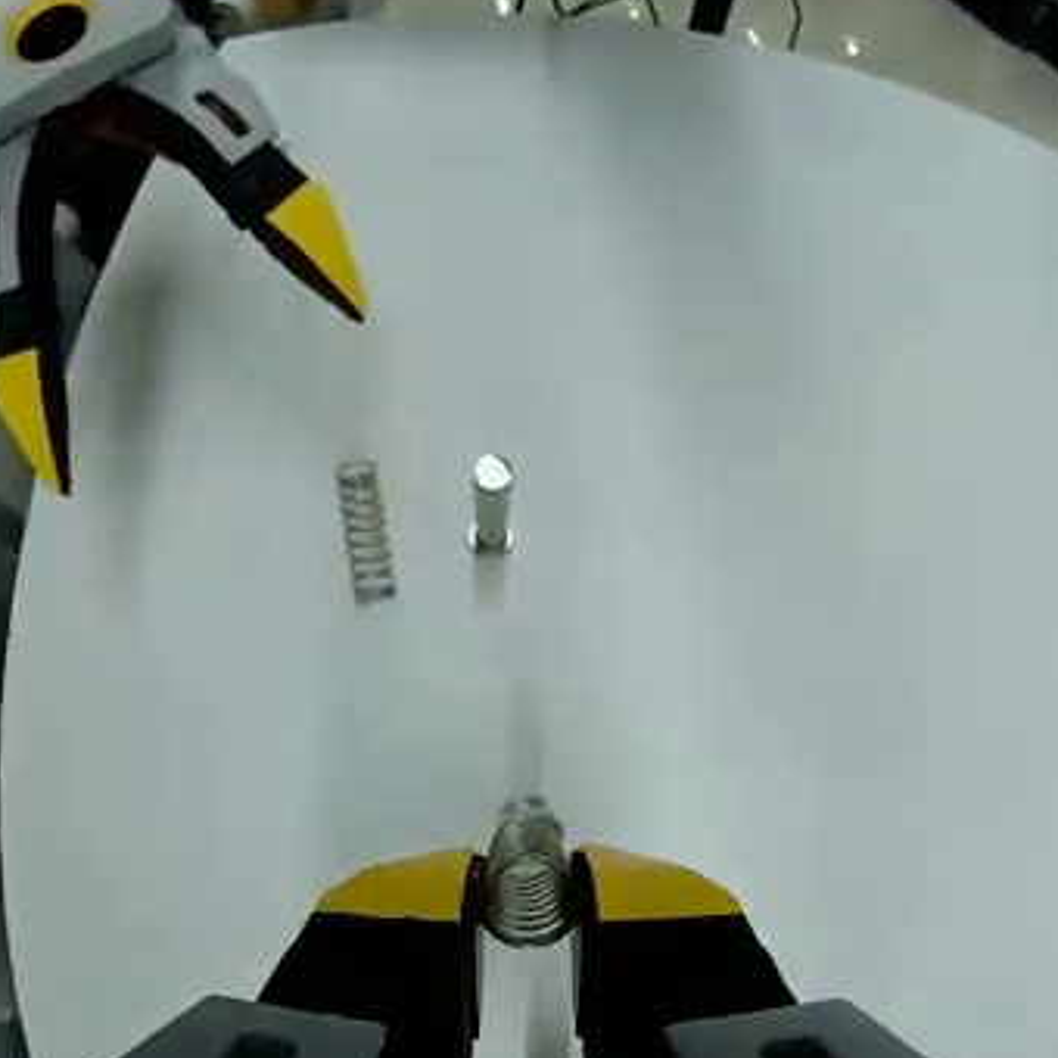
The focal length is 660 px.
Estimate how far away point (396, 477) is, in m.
0.25
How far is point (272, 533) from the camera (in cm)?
24.5
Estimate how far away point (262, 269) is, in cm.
28.8
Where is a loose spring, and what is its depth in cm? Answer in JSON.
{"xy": [362, 527], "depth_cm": 24.5}
